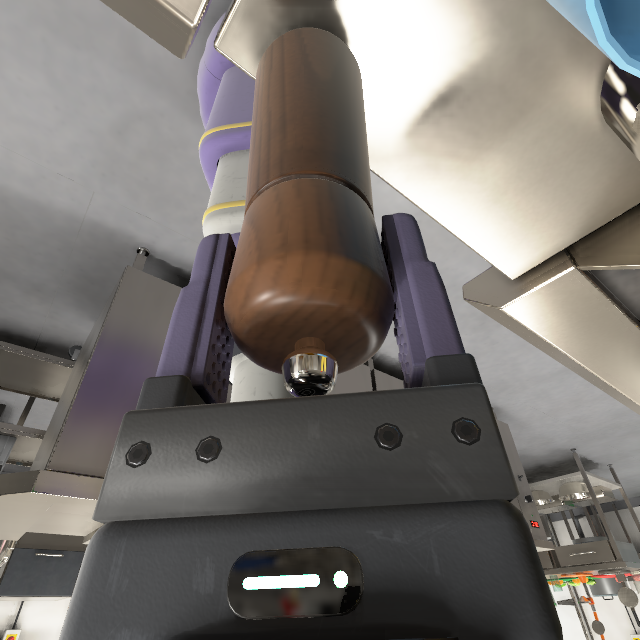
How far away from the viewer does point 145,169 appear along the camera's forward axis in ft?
4.009

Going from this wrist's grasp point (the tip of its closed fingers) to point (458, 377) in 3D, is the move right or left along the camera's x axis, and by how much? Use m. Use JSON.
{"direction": "right", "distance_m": 0.033}

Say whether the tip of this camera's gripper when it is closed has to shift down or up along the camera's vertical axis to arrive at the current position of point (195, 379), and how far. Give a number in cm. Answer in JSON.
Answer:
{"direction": "down", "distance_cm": 3.9}

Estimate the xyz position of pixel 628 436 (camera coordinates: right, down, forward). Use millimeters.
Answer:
(2594, 980, 3236)

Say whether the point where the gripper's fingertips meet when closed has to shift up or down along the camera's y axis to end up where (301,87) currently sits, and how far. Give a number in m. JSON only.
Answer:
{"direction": "up", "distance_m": 0.063}

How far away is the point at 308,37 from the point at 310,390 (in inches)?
6.50

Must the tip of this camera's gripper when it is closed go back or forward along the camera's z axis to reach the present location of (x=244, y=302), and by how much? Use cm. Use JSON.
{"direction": "back", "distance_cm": 3.4}

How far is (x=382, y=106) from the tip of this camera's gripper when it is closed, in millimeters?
154

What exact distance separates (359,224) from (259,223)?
27mm

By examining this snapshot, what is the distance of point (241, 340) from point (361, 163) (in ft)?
0.248

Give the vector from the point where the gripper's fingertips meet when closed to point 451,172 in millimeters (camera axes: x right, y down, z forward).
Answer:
(96, -78, 141)

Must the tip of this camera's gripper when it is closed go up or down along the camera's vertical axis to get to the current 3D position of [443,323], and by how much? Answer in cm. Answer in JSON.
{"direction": "down", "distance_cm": 2.6}

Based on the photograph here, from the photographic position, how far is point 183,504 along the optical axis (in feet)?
0.206

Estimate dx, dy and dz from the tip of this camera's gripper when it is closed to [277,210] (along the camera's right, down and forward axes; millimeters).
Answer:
(-8, -4, -23)

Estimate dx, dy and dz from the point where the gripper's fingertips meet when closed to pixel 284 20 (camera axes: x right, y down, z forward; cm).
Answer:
(-1.4, -12.9, 7.0)

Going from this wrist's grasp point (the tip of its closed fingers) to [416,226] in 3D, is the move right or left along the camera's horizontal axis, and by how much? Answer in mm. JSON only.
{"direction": "right", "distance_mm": 32}

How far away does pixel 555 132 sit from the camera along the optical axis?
0.249m

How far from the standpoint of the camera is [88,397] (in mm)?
1050

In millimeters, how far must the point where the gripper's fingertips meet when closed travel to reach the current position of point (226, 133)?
602

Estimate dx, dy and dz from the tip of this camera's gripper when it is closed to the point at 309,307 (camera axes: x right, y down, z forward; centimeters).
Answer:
(0.1, 2.3, -3.7)
